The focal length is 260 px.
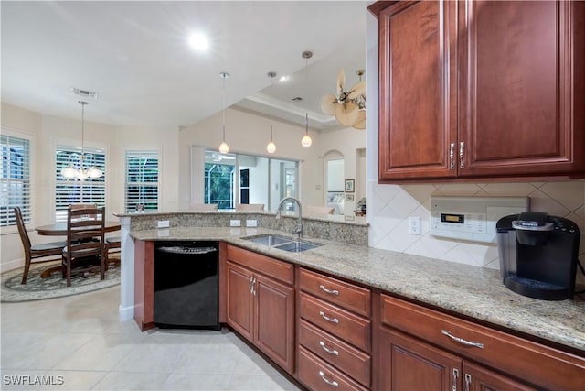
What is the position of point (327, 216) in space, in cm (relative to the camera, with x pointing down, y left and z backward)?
(20, -33, -241)

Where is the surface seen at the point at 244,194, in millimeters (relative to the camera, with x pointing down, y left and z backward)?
(-22, 1175, -6320)

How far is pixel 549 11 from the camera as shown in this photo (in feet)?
3.21

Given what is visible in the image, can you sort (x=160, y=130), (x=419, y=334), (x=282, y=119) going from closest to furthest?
(x=419, y=334)
(x=160, y=130)
(x=282, y=119)

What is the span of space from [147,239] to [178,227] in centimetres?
71

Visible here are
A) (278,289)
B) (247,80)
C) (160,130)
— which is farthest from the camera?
(160,130)

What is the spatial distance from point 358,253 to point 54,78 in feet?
13.6

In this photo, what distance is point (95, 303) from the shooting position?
9.68ft

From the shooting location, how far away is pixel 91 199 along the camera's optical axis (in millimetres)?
5148

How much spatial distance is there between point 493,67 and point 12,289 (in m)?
5.30

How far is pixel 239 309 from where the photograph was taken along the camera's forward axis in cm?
212

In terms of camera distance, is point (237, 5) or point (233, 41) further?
point (233, 41)

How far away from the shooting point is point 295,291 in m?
1.64

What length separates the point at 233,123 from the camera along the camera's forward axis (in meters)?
5.71

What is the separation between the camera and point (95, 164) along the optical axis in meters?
5.18

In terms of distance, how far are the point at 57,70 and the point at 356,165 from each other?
5973 millimetres

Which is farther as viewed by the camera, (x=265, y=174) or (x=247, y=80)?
(x=265, y=174)

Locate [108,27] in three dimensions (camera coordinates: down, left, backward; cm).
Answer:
(-146, 161, -225)

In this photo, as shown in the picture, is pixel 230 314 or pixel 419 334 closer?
pixel 419 334

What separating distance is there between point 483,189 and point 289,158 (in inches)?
231

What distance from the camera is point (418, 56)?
136 centimetres

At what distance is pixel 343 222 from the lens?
204 centimetres

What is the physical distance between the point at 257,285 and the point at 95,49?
280 cm
